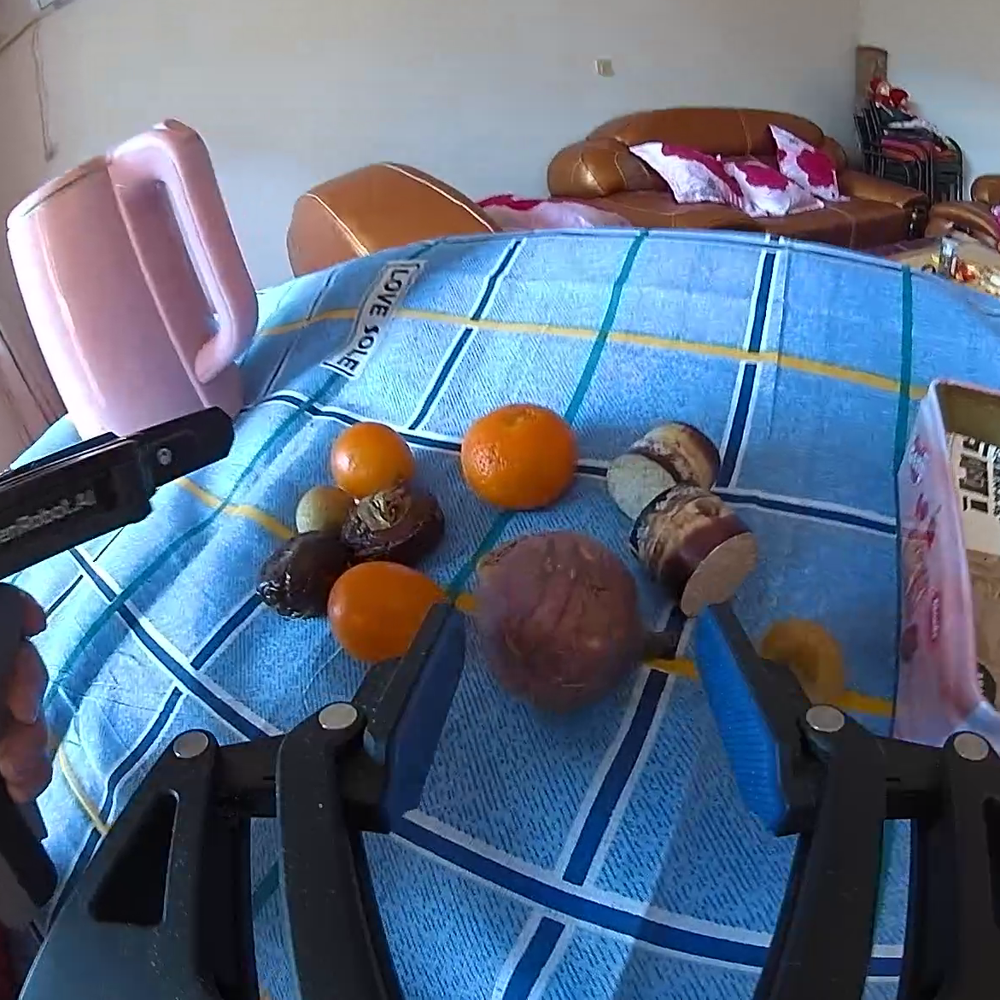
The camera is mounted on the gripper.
If tape were laid horizontally from the left edge of the picture, which would it reach using less tape, the larger orange @ (517, 455) or the small yellow-green fruit @ (323, 505)?
=> the small yellow-green fruit
The small yellow-green fruit @ (323, 505) is not as close as the larger orange @ (517, 455) to which side edge of the photo, left or right?
=> right
